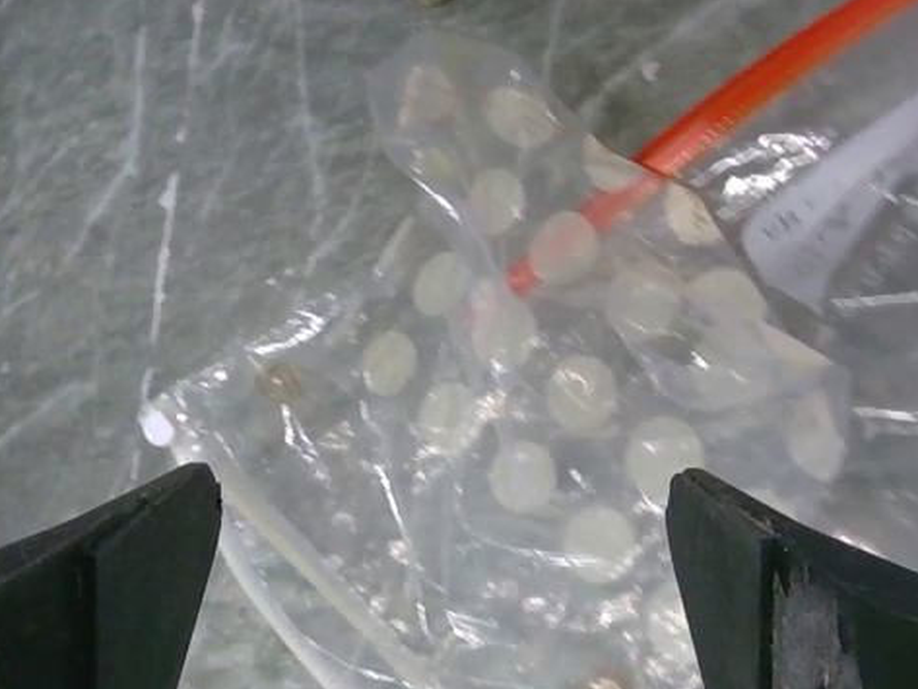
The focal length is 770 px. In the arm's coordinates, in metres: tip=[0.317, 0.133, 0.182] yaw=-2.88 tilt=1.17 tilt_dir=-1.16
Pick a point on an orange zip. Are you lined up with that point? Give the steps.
Orange zip: pixel (812, 47)
Where the gripper would land if it went straight down: (599, 538)
Gap right in the image ≈ 0.093 m
Gap up in the image ≈ 0.169 m
Image right, in the arm's axes = (cos(yaw), sin(yaw)) = (cos(-2.88), sin(-2.88)) = (-0.966, -0.259)
Image up, in the arm's axes = (-sin(yaw), cos(yaw)) = (0.259, -0.966)
Move = gap right × image right + gap up × image up = 0.093 × (-0.966, -0.259) + 0.169 × (0.259, -0.966) = (-0.046, -0.187) m
Target = tip + move = (0.317, 0.133) + (-0.046, -0.187) = (0.271, -0.054) m
Length of the move = √((-0.046)² + (-0.187)²) = 0.193 m
Lined up (within 0.02 m)? 0.193 ≥ 0.02, so no
